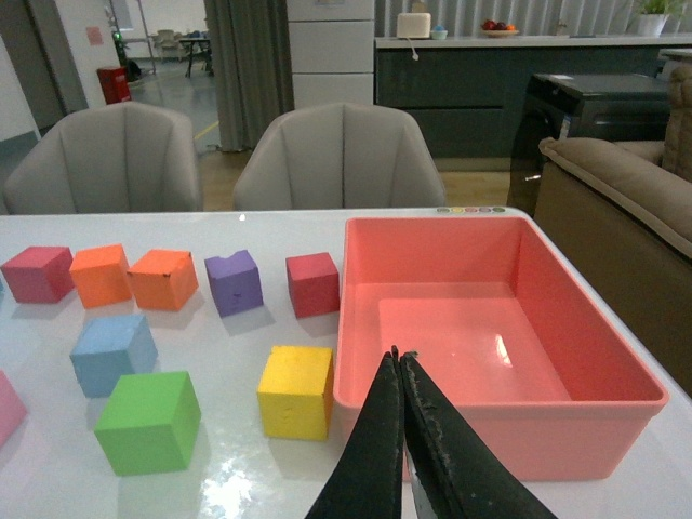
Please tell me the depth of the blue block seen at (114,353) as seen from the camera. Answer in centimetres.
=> 42.4 cm
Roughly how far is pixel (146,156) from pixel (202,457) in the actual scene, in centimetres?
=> 85.1 cm
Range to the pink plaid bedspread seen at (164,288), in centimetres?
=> There isn't a pink plaid bedspread in this view.
